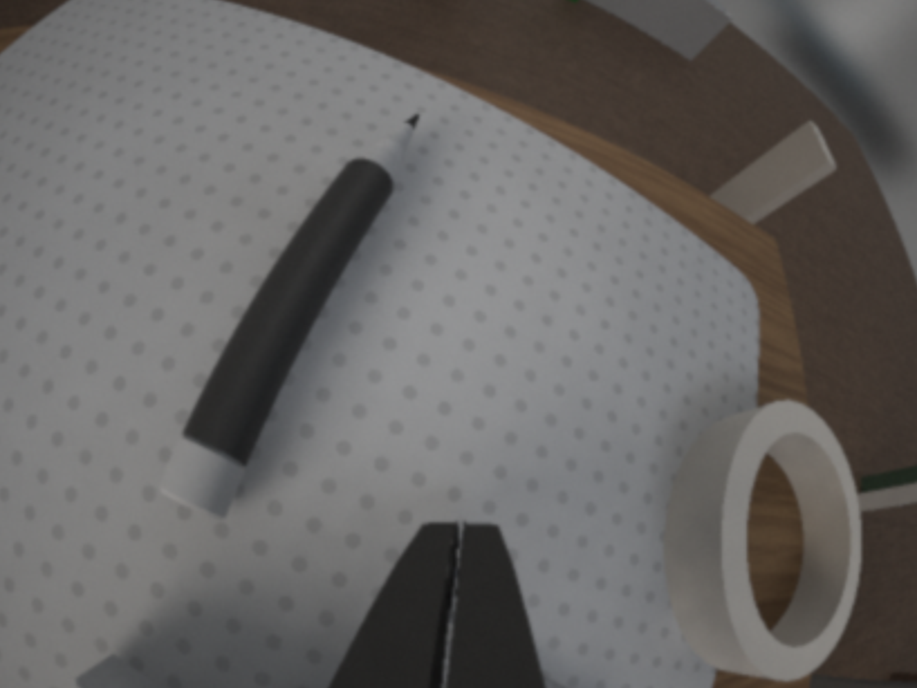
**Along the line the hand is pointing, how far ahead of the fingertips does the marker lie? No need to be exact. Answer in a sentence.**
Moving straight along its axis, the tool tip reaches the level of the marker after 12 millimetres.

**Can you confirm the marker lies to the right of the end effector?**
No.

**Which direction and how far sideways to align the fingertips with the roll of tape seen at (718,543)? No need to be exact. Answer in a sentence.**
I need to move sideways to line up with the roll of tape, and the move is 69 millimetres right.

